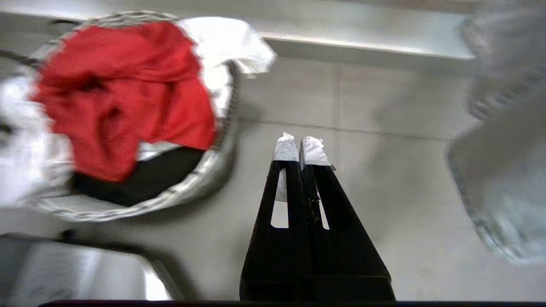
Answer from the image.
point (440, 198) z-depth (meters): 0.714
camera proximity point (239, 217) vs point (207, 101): point (207, 101)
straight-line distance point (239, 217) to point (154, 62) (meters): 0.447
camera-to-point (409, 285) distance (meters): 0.649
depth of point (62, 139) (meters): 0.389
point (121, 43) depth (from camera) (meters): 0.343
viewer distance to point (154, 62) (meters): 0.347
